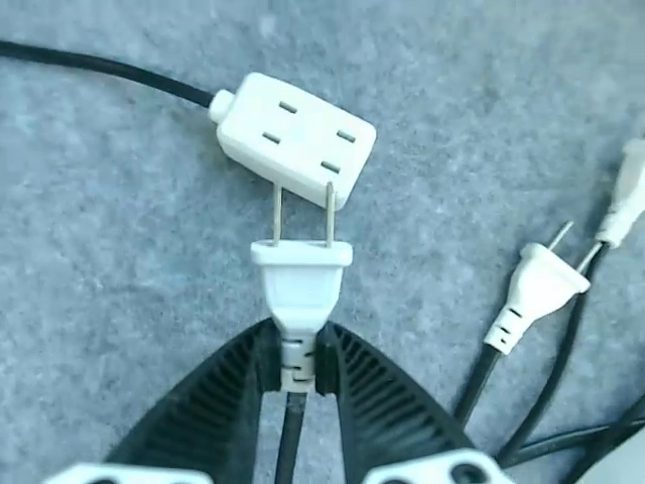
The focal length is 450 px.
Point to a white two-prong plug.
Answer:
(300, 285)

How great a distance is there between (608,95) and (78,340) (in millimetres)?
217

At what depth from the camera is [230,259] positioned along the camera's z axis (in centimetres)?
16.0

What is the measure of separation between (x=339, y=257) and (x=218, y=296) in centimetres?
6.7

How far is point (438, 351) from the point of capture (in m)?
0.16

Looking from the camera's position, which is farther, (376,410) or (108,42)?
(108,42)

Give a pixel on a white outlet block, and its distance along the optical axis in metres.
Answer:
(294,136), 0.148 metres

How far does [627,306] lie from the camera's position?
0.17 metres

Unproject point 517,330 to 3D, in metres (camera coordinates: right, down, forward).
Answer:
(0.063, 0.030, 0.156)

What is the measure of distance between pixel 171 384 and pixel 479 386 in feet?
0.34

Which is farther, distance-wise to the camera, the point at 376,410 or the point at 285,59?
the point at 285,59

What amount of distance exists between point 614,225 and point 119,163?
0.18 metres

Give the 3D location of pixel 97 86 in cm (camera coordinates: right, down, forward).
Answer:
(-8.6, -5.7, 16.6)

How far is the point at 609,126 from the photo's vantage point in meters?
0.18

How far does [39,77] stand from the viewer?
0.17 m

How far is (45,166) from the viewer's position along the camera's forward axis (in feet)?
0.53

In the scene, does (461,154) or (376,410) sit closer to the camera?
(376,410)

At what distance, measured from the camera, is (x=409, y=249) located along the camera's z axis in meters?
0.17

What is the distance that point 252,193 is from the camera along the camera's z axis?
16.4 cm
